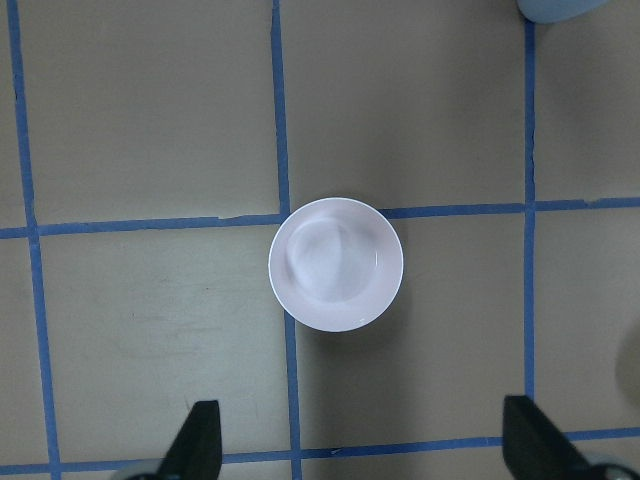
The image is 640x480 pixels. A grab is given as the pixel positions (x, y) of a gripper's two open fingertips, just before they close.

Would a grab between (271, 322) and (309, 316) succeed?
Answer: No

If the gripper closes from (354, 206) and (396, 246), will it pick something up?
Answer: No

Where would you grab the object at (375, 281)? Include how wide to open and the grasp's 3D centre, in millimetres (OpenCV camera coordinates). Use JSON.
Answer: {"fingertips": [[327, 189], [332, 228]], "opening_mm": 37, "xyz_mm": [7, -31, 433]}

